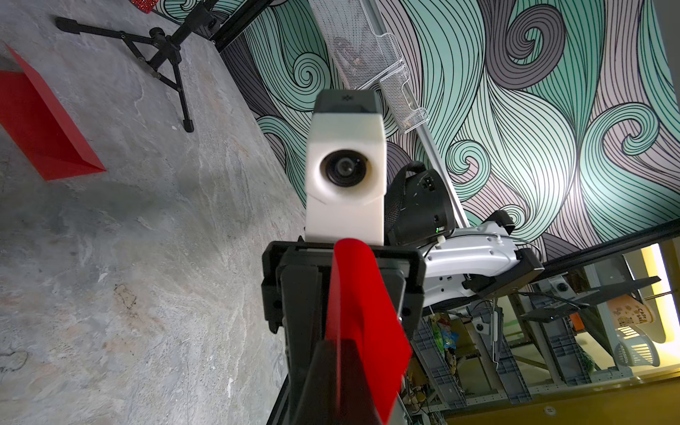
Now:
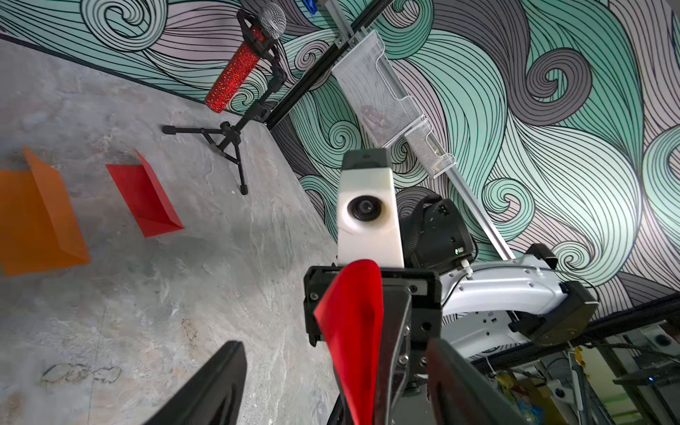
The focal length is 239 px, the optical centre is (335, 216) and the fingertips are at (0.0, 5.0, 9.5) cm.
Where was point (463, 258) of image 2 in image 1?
[440, 234]
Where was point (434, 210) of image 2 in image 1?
[418, 184]
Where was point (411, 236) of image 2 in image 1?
[391, 210]
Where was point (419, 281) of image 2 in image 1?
[401, 261]
